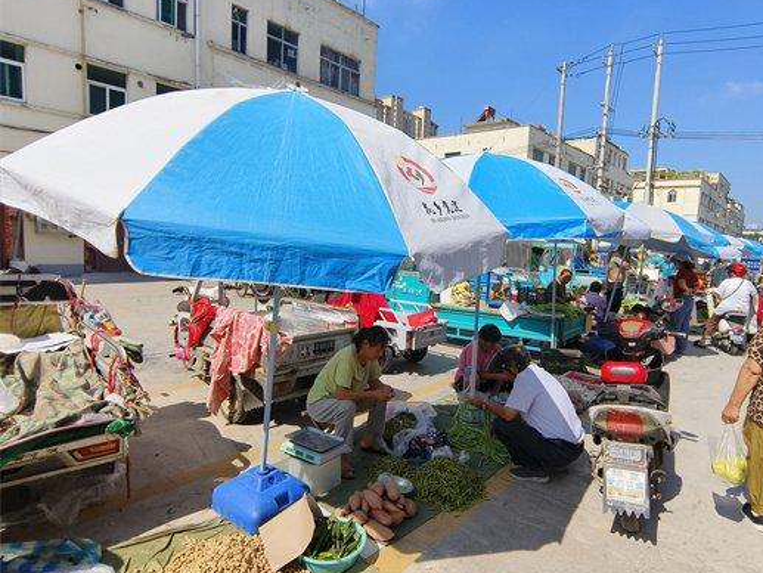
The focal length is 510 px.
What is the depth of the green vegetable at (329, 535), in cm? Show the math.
Edges: (303, 555), (362, 535)
Physical size: about 40.6 cm
Size in pixels = sqrt((362 - 303)^2 + (555 - 535)^2) = 62 px
Depth = focal length * physical size / size in pixels = 510 * 40.6 / 62 = 334.0 cm
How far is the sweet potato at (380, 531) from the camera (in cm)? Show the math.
Edges: (362, 525), (392, 539)
Physical size: about 23.1 cm
Size in pixels = sqrt((392 - 362)^2 + (539 - 525)^2) = 33 px
Depth = focal length * physical size / size in pixels = 510 * 23.1 / 33 = 357.0 cm
